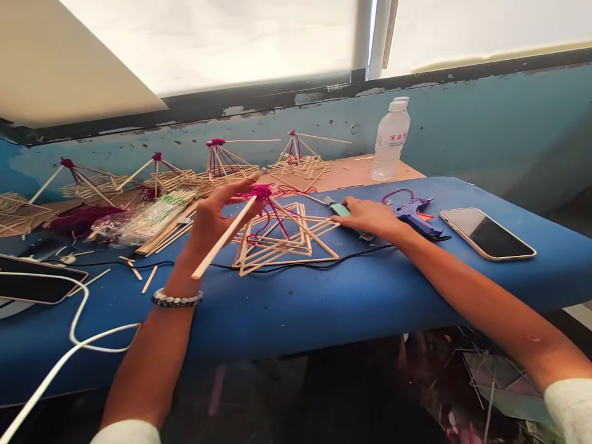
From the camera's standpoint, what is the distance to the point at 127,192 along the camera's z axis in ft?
2.376

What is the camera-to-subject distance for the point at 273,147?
0.697m

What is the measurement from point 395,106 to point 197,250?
0.518 m

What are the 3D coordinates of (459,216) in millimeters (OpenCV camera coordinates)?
(324, -14, 376)

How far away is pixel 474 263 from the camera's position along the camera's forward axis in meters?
0.307

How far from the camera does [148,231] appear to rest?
0.442 meters

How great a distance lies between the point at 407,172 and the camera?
1.856ft

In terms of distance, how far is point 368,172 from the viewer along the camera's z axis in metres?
0.589

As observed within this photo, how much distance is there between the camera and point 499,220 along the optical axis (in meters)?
0.362

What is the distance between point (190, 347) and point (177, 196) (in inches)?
18.36

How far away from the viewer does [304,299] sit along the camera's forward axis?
290 millimetres

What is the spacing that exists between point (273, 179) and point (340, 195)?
0.836 feet

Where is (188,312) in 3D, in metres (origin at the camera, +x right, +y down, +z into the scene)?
(-0.141, 0.158, 0.261)

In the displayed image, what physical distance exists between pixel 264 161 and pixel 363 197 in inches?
17.65

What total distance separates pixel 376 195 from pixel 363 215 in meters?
0.189

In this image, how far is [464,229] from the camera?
1.154 ft

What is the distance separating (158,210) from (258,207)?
352 millimetres

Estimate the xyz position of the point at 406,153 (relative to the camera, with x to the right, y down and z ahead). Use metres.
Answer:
(0.471, -0.382, 0.819)
